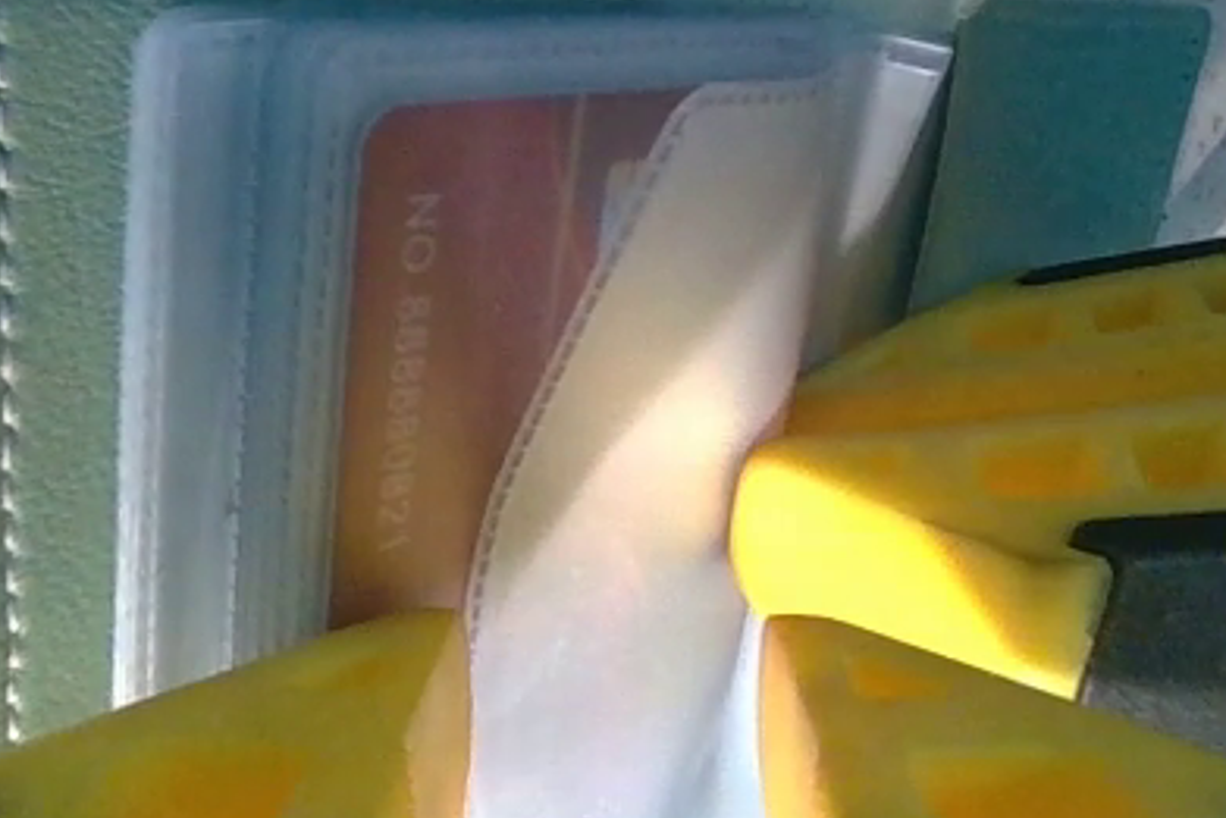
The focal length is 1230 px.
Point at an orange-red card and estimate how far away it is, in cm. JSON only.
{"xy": [471, 296], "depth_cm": 9.0}
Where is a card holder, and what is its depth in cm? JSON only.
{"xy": [64, 296], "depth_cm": 7.5}
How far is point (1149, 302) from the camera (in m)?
0.128
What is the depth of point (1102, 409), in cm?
11.1
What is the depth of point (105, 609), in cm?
8.3
